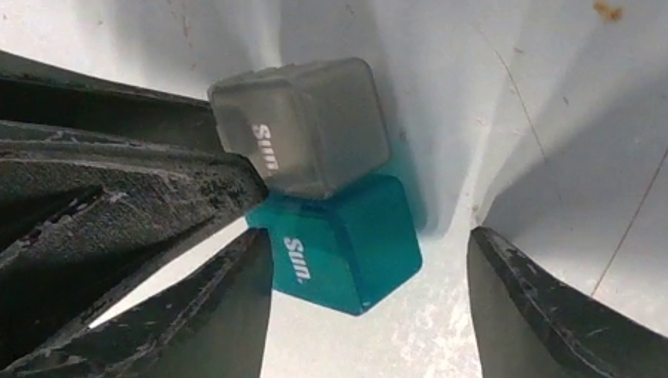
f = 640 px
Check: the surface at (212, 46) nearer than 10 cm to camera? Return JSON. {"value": false}
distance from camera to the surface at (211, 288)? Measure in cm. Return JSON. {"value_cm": 10.4}
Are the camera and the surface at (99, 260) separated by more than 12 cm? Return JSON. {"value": true}
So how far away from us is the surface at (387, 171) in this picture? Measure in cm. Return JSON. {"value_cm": 15.8}
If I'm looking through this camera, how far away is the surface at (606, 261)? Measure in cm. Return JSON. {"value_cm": 13.1}
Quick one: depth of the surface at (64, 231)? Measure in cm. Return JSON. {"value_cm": 14.4}
